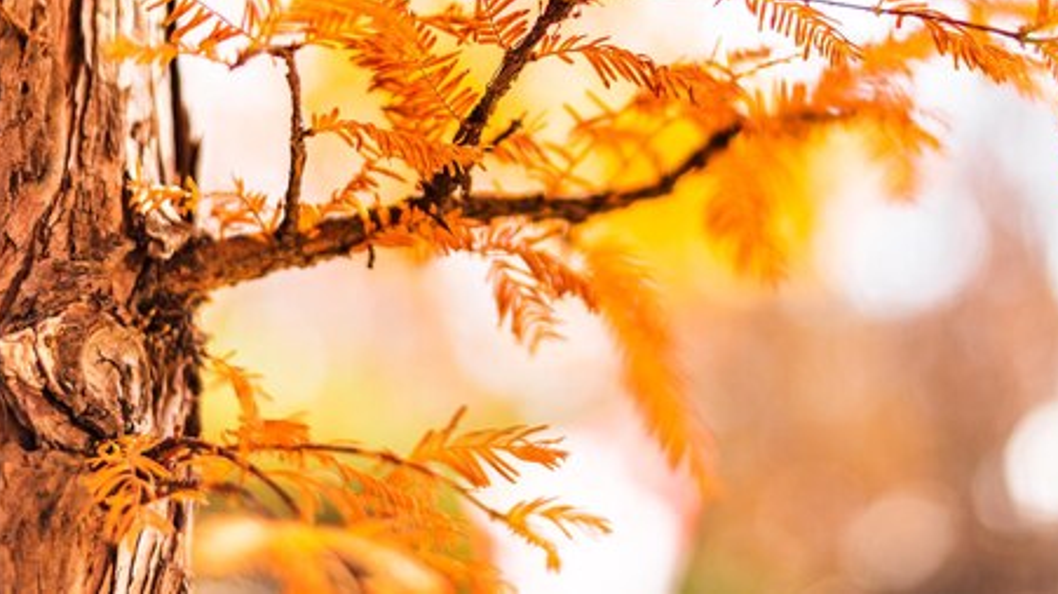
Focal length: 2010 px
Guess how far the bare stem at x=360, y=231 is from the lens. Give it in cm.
~79.2 cm
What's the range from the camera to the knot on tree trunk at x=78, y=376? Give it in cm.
~75.6 cm
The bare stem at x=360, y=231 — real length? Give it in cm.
~27.0 cm
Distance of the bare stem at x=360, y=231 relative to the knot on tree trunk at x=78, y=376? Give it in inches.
~4.8 in
